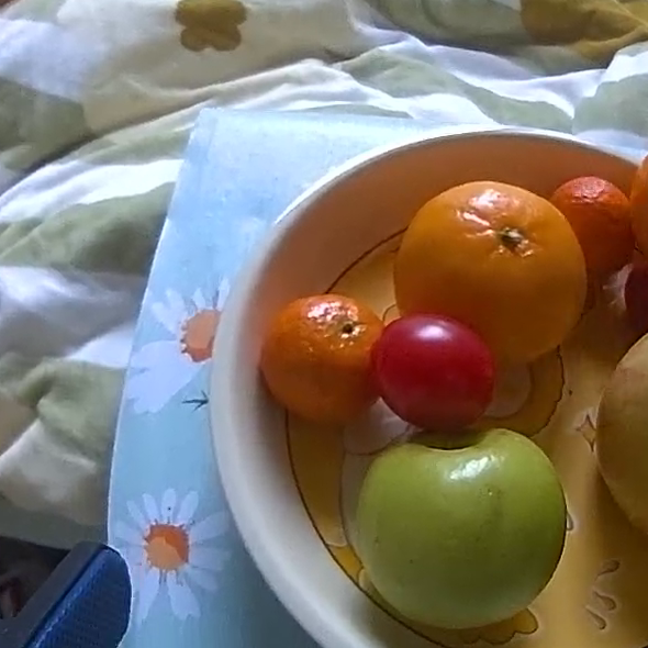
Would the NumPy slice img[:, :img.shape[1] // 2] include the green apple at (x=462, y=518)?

no

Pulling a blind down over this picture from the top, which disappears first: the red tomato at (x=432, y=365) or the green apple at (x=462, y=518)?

the red tomato

